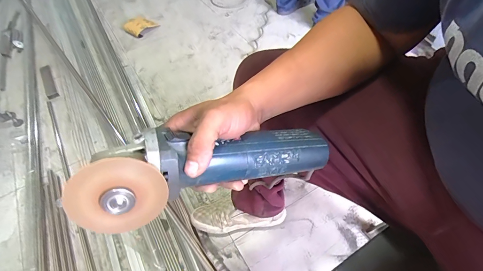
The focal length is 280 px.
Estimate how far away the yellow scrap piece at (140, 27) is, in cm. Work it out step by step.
Endpoints: (122, 27), (159, 25)
Actual size: about 22.3 cm
Apparent size = sqrt((159 - 122)^2 + (27 - 25)^2) = 37 px
Distance from the camera = focal length * actual size / apparent size = 280 * 22.3 / 37 = 168.8 cm
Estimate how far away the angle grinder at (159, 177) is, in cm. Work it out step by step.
Endpoints: (65, 213), (315, 132)
Actual size: about 30.1 cm
Apparent size = sqrt((315 - 65)^2 + (213 - 132)^2) = 263 px
Distance from the camera = focal length * actual size / apparent size = 280 * 30.1 / 263 = 32.0 cm
